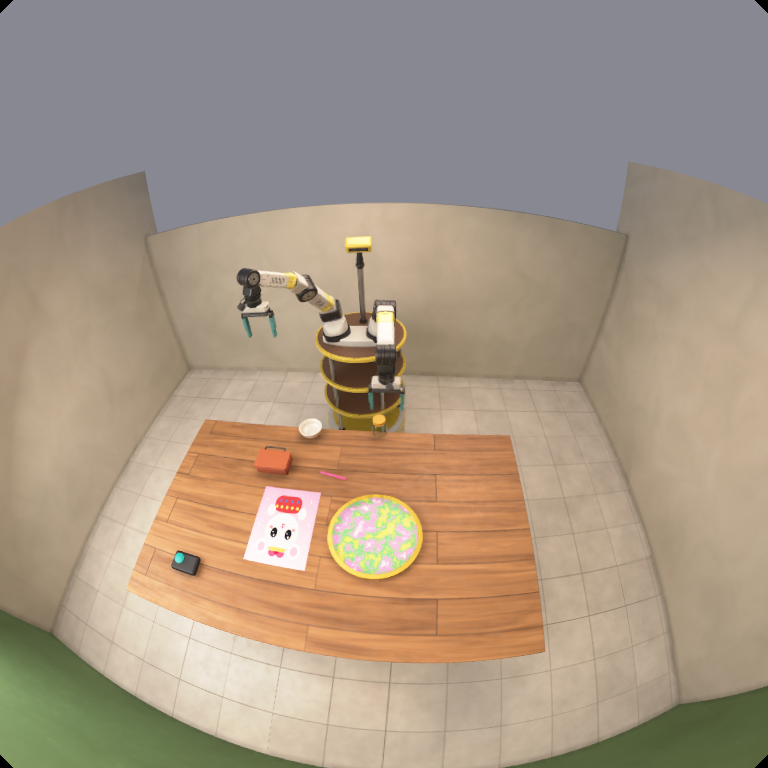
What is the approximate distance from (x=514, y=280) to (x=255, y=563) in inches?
100.97

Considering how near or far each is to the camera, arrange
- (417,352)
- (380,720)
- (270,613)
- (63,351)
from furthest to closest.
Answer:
(417,352)
(63,351)
(380,720)
(270,613)

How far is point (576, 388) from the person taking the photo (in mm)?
2904

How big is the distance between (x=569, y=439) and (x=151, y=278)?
13.546 ft

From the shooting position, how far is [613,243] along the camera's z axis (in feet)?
6.62

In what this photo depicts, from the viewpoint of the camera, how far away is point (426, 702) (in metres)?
1.07

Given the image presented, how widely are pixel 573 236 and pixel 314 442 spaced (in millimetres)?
2405

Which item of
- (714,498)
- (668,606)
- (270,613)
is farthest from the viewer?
(668,606)

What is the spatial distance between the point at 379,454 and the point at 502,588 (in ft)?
2.65

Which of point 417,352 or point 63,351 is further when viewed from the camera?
point 417,352

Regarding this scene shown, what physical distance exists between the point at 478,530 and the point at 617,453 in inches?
75.87

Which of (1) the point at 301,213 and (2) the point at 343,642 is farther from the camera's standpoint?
(1) the point at 301,213

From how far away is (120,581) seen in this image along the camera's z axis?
4.647 ft

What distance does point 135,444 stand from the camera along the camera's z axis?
92.30 inches

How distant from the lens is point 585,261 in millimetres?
2171

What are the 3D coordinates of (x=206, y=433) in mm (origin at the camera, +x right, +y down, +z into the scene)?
(-976, 272, 1571)

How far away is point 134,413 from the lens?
234.9 cm

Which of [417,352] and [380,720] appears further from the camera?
[417,352]

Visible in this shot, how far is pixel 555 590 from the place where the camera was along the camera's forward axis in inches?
58.74

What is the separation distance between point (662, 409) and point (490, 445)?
4.833 ft

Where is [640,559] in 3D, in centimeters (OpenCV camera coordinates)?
(180.4, 123.4, 151.0)

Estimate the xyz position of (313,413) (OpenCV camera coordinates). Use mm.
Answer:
(-609, 255, 2725)

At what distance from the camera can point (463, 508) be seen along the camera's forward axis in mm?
1246
